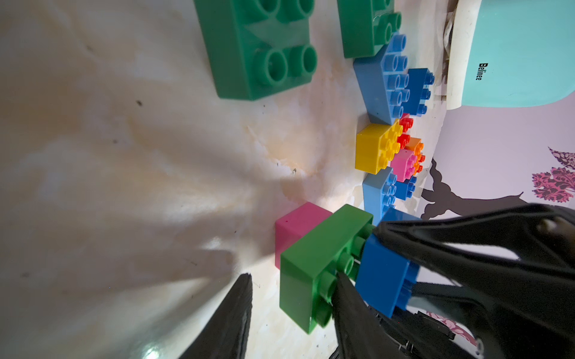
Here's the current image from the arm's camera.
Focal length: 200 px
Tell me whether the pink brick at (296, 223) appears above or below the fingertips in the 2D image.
Above.

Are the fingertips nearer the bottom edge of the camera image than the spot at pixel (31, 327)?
No.

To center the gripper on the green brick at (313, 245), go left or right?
Right.

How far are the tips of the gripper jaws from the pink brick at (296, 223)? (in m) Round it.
0.03 m.

